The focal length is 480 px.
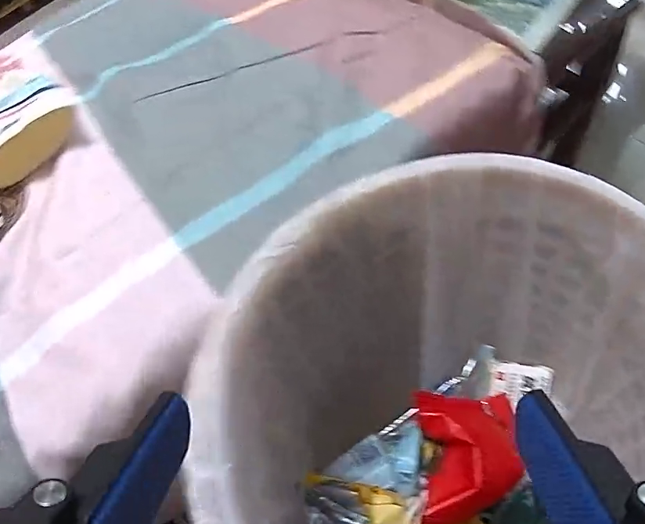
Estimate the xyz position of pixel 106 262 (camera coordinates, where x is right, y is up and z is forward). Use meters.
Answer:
(-0.122, 0.000, 0.252)

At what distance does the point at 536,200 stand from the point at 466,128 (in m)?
0.072

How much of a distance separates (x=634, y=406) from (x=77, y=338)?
0.337 metres

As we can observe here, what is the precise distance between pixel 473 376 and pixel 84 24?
0.536 metres

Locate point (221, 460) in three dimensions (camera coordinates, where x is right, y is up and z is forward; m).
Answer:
(-0.041, -0.078, 0.177)

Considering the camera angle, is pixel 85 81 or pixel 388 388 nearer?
pixel 388 388

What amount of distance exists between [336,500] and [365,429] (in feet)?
0.204

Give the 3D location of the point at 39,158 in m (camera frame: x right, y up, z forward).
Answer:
(-0.210, 0.076, 0.306)

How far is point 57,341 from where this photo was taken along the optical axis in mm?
227

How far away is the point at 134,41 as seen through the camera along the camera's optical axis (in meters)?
0.403

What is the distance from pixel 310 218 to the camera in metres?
0.240

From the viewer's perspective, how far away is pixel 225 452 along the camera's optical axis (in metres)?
0.179

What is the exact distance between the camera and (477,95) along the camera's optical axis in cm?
30.2

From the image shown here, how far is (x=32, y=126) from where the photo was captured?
11.40 inches

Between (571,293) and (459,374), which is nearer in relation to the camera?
(571,293)

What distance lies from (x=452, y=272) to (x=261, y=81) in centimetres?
19.0

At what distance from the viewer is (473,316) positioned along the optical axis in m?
0.302

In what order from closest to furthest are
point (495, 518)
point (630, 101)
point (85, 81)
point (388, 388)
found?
point (495, 518)
point (388, 388)
point (85, 81)
point (630, 101)

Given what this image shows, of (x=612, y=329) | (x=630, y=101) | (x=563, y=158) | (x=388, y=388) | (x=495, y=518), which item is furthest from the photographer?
(x=630, y=101)

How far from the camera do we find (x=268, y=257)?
229 millimetres

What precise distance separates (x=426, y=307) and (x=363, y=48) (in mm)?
201

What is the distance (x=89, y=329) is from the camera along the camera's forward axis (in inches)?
9.03
